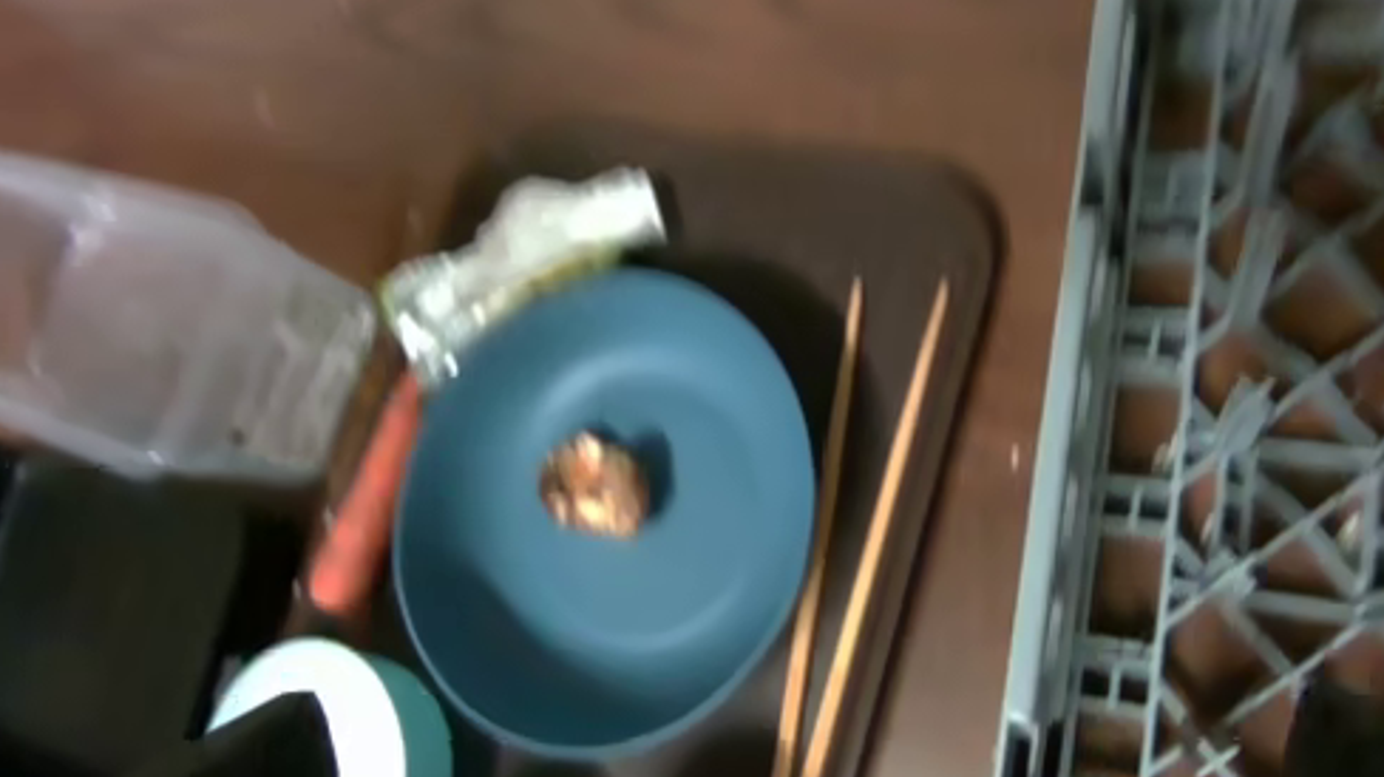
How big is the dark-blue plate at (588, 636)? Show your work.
Actual size ~ 20.0 cm
Edges: (458, 704), (755, 332)
Size in pixels = sqrt((755 - 458)**2 + (704 - 332)**2) = 476 px
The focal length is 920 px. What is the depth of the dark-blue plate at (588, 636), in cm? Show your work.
Distance from the camera = focal length * actual size / size in pixels = 920 * 20.0 / 476 = 38.7 cm
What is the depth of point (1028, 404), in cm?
38.6
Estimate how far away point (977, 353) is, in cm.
39.7
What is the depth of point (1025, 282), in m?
0.397
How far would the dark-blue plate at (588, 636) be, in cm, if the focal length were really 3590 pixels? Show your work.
Distance from the camera = focal length * actual size / size in pixels = 3590 * 20.0 / 476 = 150.8 cm
